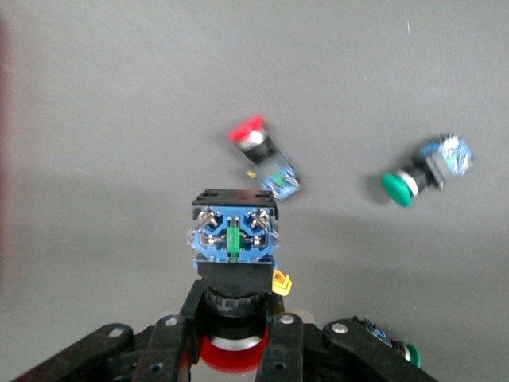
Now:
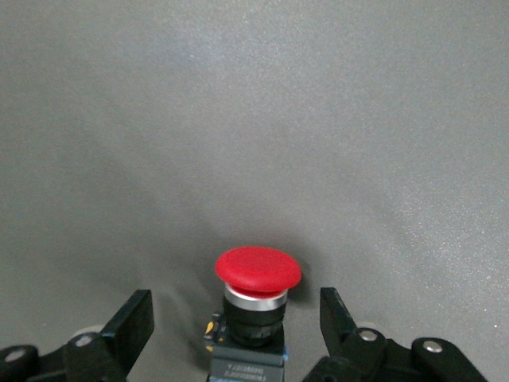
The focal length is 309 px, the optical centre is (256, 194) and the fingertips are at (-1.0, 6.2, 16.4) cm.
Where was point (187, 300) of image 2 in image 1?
[236, 174]
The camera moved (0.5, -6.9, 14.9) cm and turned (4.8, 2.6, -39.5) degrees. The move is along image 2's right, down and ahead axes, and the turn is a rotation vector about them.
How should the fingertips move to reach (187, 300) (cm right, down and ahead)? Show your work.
Match in image 1: (236, 174)
Lens distortion: small
Without the rotation = (236, 174) rotated by (-4.8, -2.6, 39.5) degrees = (232, 185)
Shift in y = 185 - 300 = -115 px
Pixels from centre = 185 - 194 = -9 px
Depth = (focal length · move down - pixels from centre · move ahead) / shift = (309 · (-6.9) - (-9) · 14.9) / (-115) = (-2132.1 - (-134.1)) / (-115) = -1998 / (-115) = 17.4 cm
Right of the camera = (x - centre x) · depth / focal length = (187 - 256) · 17.4 / 309 = -3.9 cm
Down from the camera = (y - centre y) · depth / focal length = (300 - 194) · 17.4 / 309 = 6.0 cm
Offset = (right, down, depth) - fingertips = (-3.9, 6.0, 17.4) - (-1.0, 6.2, 16.4) = (-2.9, -0.2, 1.0) cm
Between the fingers? maybe
